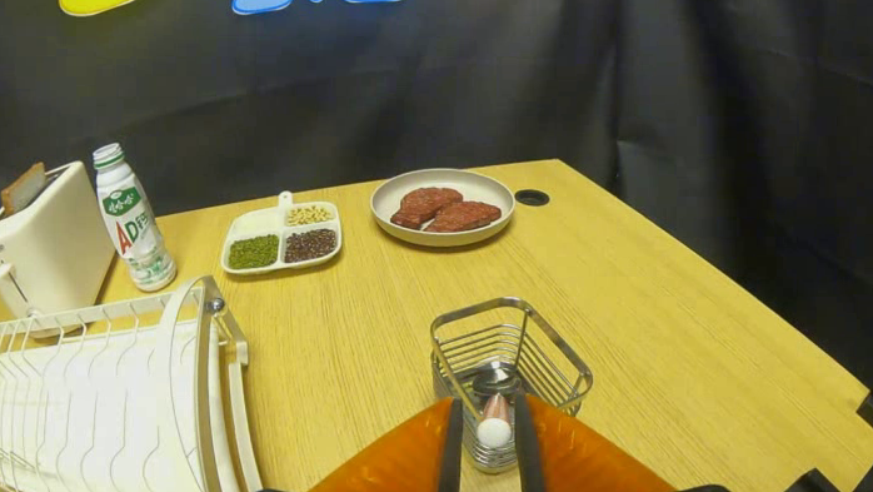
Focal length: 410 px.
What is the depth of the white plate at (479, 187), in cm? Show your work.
Actual size ~ 20.0 cm
Edges: (372, 207), (513, 207)
Apparent size = 513 - 372 = 141 px
Depth = focal length * actual size / apparent size = 410 * 20.0 / 141 = 58.2 cm
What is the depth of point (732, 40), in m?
0.664
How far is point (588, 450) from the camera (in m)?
0.104
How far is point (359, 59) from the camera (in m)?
0.710
